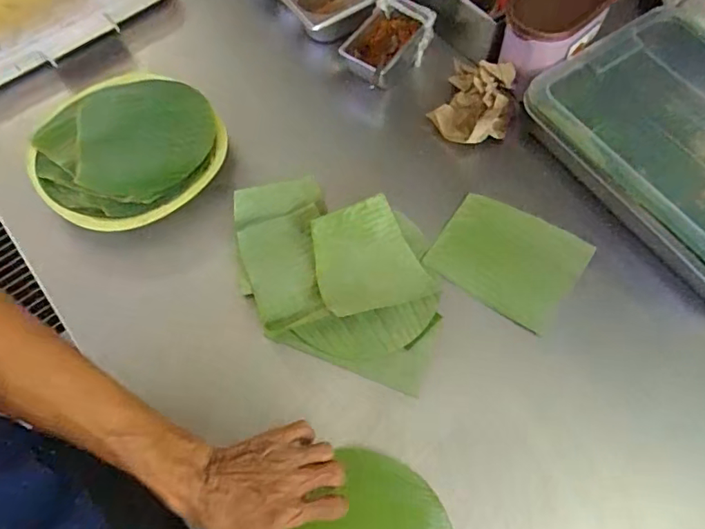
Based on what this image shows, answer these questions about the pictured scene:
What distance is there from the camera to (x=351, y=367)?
58.7 centimetres

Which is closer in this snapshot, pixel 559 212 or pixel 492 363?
pixel 492 363

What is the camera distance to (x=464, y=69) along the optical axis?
29.59 inches

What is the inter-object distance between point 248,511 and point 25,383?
0.203m

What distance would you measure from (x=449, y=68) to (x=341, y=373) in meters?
0.478

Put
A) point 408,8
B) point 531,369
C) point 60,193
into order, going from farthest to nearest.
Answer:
point 408,8, point 60,193, point 531,369

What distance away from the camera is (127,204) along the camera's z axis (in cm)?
64.6

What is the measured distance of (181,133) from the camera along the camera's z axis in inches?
27.55

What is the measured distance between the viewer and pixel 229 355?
1.949 ft

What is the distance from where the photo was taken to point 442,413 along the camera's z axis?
558mm

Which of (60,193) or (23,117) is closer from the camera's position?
(60,193)

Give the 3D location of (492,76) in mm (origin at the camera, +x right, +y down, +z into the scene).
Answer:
(191, -256, 700)

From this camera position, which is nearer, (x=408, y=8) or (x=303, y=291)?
(x=303, y=291)

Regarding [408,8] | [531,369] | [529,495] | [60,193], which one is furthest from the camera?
[408,8]

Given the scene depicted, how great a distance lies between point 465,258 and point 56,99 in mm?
641

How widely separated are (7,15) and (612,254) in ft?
3.205

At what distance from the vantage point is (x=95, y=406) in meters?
0.413

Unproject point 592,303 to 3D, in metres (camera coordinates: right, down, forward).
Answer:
(0.288, 0.047, 0.612)

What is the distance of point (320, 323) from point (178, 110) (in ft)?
1.198

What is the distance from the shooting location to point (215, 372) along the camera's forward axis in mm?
588

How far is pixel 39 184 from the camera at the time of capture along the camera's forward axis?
66.8cm

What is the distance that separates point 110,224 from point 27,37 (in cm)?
40.7

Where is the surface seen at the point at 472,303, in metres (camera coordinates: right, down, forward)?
(0.143, 0.046, 0.612)
